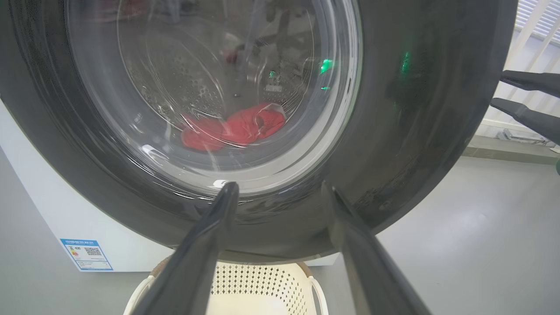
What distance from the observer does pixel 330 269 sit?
0.557 meters

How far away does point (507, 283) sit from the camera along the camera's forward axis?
587 millimetres

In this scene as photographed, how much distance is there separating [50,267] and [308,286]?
22.64 inches

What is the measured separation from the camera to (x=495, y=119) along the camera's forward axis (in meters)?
1.385

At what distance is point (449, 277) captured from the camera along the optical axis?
1.913ft

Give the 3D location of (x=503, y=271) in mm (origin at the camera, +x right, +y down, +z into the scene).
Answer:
(699, 368, 622)

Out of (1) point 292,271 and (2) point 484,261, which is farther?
(2) point 484,261

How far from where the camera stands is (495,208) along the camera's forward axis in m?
0.909

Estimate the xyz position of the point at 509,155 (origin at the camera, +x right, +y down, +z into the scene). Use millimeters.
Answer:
(1526, 15, 1349)

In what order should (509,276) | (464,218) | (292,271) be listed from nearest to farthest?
(292,271), (509,276), (464,218)

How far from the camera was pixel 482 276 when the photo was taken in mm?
597

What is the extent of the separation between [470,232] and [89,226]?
3.675 feet

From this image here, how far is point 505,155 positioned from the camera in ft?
4.429

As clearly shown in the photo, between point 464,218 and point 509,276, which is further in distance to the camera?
point 464,218

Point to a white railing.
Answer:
(533,34)

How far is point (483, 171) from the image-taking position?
1.183 meters

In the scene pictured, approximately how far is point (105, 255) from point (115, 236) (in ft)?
0.244

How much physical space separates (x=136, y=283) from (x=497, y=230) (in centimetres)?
120.6
